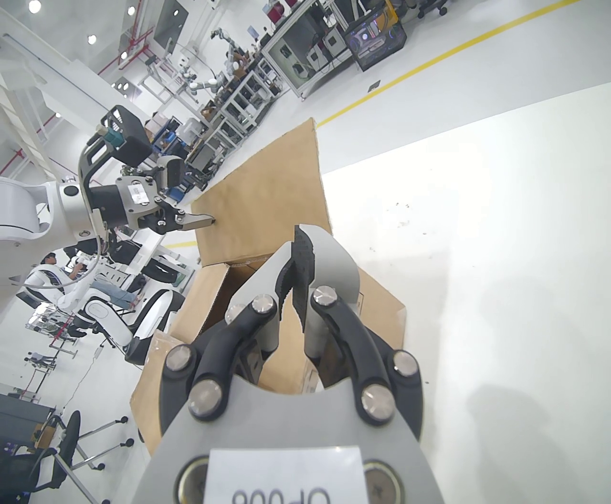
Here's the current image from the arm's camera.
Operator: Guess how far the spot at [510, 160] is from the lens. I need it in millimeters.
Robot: 282 millimeters
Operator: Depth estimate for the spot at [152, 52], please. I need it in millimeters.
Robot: 5032 millimeters
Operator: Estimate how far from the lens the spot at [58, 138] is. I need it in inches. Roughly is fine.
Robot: 193 inches
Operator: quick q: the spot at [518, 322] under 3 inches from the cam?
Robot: No
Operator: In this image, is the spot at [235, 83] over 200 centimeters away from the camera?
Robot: Yes
